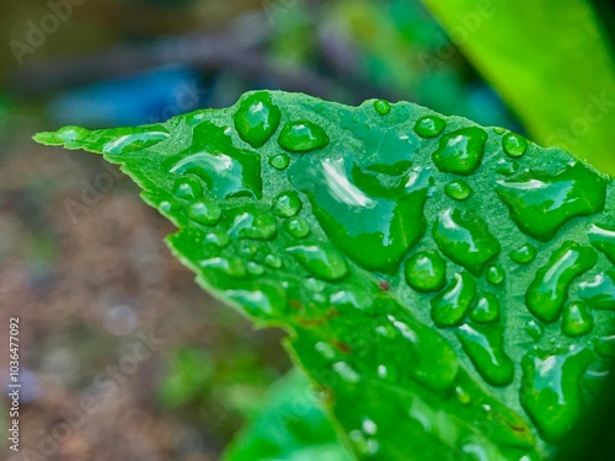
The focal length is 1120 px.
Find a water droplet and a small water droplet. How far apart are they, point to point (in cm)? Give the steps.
Water droplet: at (364, 209), depth ≈ 8.5 cm
Small water droplet: at (552, 198), depth ≈ 8.6 cm
Difference in the image plane ≈ 1.4 cm
Depth difference = 8.6 − 8.5 = 0.1 cm
Total distance = √(difference in the image plane² + depth difference²) = √(1.4² + 0.1²) = 1.4 cm
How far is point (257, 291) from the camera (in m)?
0.078
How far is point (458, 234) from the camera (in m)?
0.084
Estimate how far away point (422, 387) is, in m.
0.080
